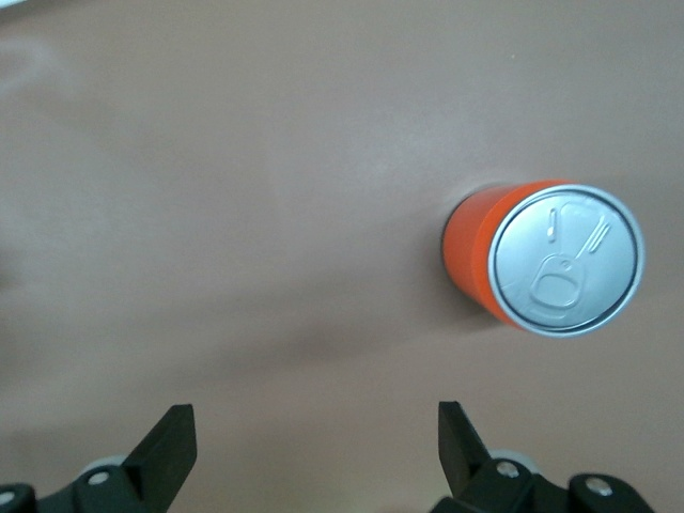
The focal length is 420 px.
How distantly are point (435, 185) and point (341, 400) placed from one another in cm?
37.7

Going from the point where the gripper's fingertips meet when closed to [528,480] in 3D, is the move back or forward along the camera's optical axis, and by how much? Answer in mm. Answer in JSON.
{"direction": "back", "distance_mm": 61}

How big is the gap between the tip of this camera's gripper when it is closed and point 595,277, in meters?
0.391

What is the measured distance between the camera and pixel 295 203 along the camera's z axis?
0.642 metres

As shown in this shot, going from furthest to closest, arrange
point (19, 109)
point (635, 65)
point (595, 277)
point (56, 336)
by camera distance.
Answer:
point (56, 336)
point (19, 109)
point (635, 65)
point (595, 277)

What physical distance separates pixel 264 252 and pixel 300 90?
0.254m

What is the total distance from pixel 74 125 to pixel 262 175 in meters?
0.306

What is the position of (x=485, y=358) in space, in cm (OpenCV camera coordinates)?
(22.7, 16.1, 66.2)

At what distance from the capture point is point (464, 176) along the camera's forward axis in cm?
62.6

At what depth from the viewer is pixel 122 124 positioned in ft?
2.089

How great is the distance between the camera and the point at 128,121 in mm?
636

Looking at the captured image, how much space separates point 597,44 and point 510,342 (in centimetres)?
46.1

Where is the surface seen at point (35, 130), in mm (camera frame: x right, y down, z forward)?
(-485, -200, 643)

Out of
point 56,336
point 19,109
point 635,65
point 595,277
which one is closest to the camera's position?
point 595,277

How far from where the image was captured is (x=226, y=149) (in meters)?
0.635

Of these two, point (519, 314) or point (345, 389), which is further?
point (345, 389)

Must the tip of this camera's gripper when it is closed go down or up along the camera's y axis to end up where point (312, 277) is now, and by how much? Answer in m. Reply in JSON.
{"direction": "up", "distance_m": 0.029}

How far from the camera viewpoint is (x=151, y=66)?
2.047 ft

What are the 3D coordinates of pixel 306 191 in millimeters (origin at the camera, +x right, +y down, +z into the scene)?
(-59, -102, 639)

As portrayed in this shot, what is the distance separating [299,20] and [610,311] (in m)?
0.565

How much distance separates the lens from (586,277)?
17.18 inches

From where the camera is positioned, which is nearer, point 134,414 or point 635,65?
point 635,65

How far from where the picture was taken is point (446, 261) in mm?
625

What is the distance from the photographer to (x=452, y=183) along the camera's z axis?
24.74 inches

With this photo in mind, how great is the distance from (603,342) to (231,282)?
0.599 m

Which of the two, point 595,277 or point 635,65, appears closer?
point 595,277

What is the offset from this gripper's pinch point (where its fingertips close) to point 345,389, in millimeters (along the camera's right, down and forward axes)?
(13, 156, 514)
